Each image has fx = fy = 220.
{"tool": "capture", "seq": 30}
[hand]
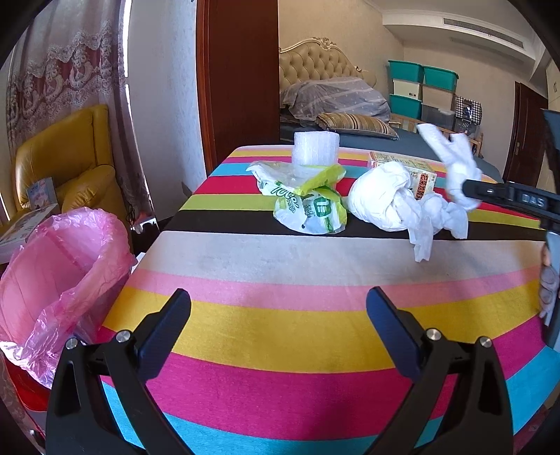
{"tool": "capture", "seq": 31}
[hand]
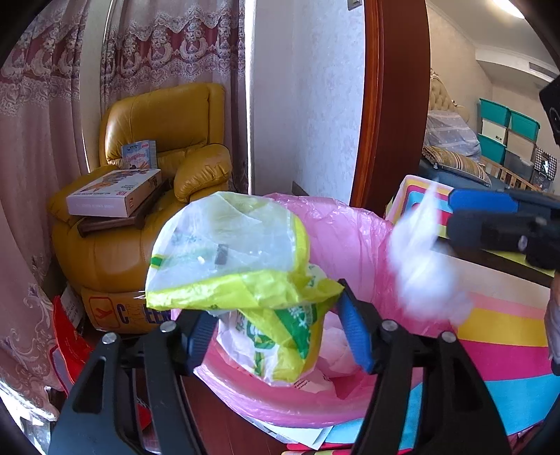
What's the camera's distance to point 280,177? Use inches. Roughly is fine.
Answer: 58 inches
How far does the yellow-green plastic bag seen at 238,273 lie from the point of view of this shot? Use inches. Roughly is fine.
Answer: 3 inches
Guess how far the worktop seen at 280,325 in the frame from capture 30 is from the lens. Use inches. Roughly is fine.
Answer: 5 inches
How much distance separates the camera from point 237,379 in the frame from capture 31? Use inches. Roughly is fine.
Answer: 4 inches
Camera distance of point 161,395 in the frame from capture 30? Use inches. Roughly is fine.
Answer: 3 inches
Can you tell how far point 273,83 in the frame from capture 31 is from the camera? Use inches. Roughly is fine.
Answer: 44 inches
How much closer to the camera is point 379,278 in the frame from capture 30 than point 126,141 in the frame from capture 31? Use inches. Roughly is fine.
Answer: 31 inches
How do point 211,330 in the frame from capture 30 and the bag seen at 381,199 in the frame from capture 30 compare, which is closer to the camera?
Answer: point 211,330 in the frame from capture 30
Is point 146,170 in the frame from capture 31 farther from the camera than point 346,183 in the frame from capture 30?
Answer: yep
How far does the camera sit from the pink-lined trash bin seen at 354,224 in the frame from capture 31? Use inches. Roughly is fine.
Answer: 10 inches
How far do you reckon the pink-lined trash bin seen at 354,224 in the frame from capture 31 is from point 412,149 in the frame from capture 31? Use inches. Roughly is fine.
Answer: 24 inches
